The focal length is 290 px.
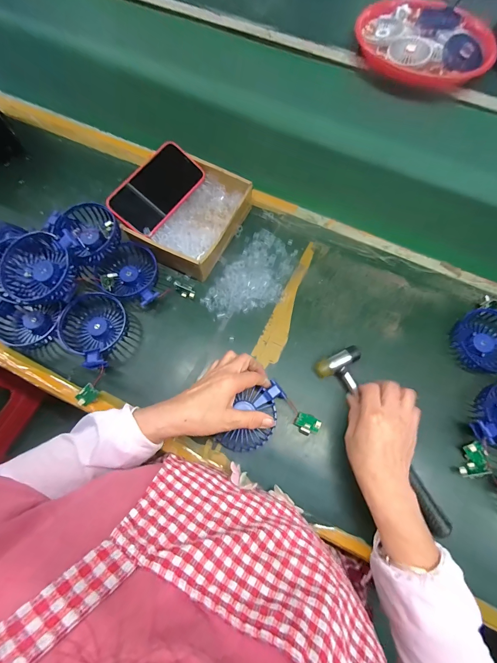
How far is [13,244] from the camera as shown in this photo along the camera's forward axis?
375mm

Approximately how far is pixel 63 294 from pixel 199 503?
31.8 centimetres

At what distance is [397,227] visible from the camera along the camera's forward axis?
591mm

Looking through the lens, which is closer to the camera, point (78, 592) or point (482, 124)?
point (78, 592)

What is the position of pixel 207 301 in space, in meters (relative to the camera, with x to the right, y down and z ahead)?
(-0.062, -0.046, 0.445)

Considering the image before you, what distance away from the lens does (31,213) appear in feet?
1.71

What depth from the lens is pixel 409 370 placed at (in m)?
0.42

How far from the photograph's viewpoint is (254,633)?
0.627 feet

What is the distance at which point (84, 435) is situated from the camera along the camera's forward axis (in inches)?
12.43

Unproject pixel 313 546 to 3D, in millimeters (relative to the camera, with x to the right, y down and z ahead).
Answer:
(61, 200, 271)

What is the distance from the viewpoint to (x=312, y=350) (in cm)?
42.6

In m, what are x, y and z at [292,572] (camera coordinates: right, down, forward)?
(0.036, 0.200, 0.241)

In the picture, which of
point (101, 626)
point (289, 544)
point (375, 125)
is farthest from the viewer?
point (375, 125)

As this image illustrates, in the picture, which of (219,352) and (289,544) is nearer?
(289,544)

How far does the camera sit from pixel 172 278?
459 mm

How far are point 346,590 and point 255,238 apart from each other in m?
0.45

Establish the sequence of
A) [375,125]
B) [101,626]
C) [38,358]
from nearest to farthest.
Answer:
[101,626] → [38,358] → [375,125]

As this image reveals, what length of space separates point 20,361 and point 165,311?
0.758 ft

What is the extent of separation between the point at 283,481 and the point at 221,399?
14.5 cm

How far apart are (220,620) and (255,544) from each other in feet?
0.20

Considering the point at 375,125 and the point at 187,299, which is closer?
the point at 187,299

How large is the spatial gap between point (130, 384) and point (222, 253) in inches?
9.67

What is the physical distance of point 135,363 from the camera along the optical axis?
0.43 meters
